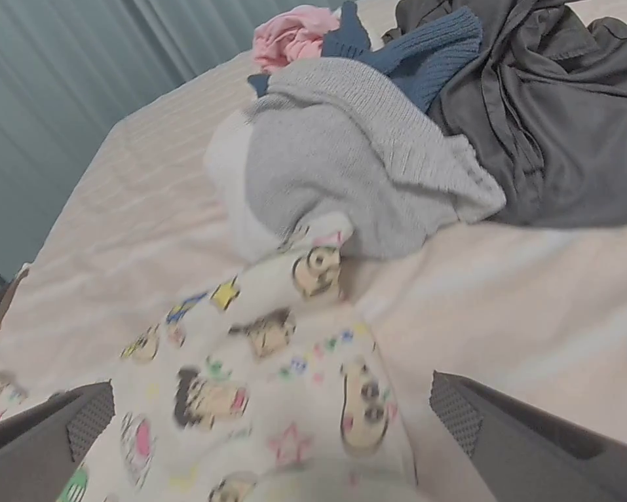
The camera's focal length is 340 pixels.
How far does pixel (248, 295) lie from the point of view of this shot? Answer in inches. 8.6 in.
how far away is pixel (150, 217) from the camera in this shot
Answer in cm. 44.0 cm.
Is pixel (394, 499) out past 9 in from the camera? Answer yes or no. No.
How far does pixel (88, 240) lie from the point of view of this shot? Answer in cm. 47.8 cm.
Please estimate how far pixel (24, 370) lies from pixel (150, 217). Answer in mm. 267 mm.
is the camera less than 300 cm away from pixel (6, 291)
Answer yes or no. Yes.
